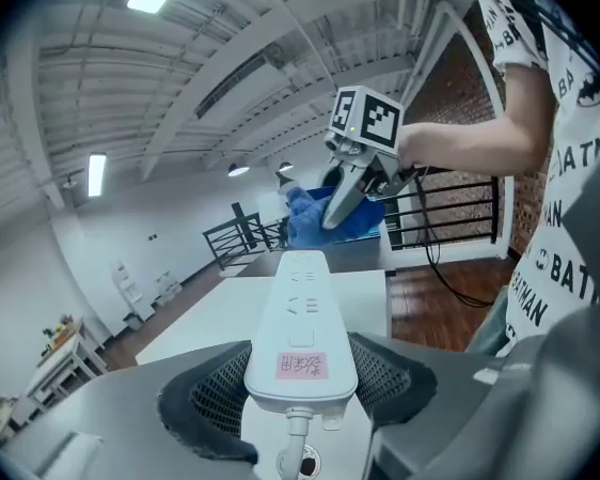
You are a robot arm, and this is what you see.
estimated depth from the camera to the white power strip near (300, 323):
103 mm
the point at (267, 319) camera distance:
106 mm
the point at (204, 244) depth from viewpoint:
3716 mm
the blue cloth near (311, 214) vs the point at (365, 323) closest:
the blue cloth near (311, 214)
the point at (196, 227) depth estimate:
3594 mm
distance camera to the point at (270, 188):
5895 mm
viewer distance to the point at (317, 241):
249 mm
